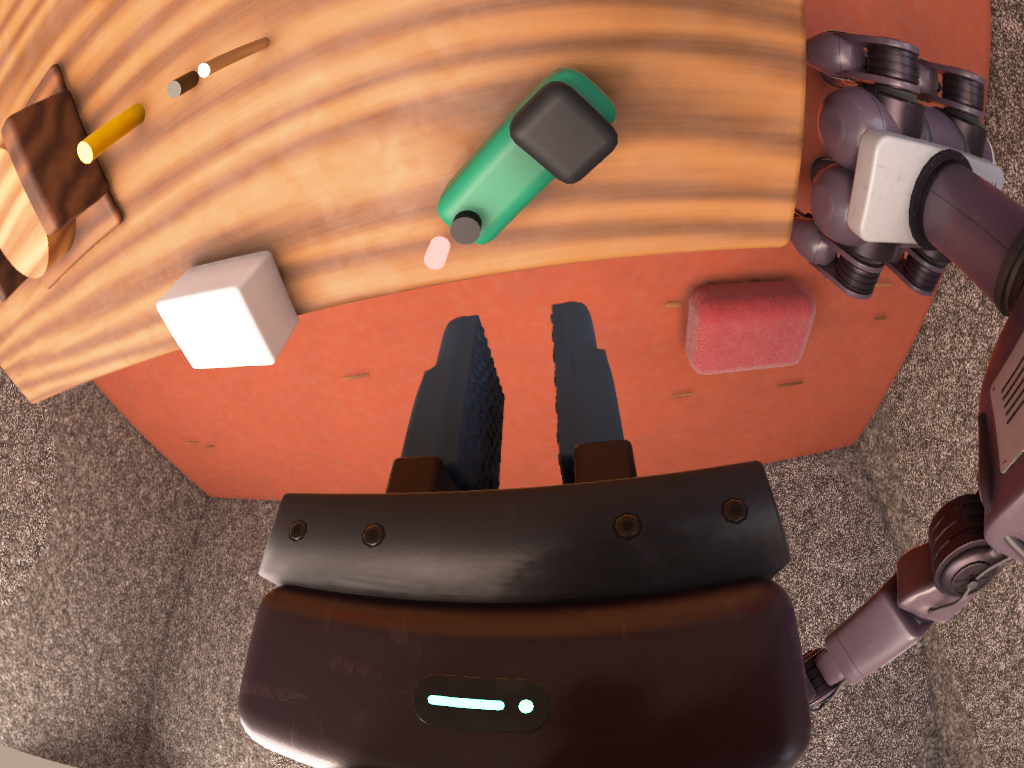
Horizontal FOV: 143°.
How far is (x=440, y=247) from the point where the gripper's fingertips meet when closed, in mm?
188

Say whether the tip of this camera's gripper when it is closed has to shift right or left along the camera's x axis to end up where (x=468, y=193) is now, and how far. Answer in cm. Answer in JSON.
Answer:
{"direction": "left", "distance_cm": 3.3}

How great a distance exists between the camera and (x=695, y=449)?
1.882 metres

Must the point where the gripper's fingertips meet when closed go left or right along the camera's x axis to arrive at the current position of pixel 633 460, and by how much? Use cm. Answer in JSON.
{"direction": "right", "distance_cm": 1.9}

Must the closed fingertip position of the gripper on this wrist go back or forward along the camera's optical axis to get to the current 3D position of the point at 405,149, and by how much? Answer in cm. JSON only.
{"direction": "forward", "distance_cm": 13.9}

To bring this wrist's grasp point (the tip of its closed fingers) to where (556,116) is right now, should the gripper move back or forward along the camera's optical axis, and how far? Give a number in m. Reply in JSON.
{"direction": "forward", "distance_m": 0.049}

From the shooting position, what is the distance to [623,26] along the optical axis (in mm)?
198

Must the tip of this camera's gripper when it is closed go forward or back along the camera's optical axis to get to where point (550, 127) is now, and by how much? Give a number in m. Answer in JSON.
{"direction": "forward", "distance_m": 0.053}

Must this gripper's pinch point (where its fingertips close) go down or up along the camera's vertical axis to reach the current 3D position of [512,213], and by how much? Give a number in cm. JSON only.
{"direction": "up", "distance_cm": 10.5}

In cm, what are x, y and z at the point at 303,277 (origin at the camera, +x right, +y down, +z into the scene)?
(-20.1, -10.3, 35.3)

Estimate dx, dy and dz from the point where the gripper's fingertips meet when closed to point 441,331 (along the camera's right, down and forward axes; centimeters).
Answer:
(-24.8, -17.2, 126.5)

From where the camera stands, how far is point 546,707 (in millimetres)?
42

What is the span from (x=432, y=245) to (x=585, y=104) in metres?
0.153

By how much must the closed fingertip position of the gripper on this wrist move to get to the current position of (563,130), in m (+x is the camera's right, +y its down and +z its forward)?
(0.022, -0.123, 0.054)

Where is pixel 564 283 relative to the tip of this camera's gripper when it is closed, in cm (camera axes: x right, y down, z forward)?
(15.9, -30.4, 111.5)

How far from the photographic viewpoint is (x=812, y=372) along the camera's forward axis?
1479mm

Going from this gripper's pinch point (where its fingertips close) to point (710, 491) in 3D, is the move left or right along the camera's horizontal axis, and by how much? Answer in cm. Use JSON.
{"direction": "right", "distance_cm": 2.8}

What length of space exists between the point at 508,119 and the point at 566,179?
0.063m

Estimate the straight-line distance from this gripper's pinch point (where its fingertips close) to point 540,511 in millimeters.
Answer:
73
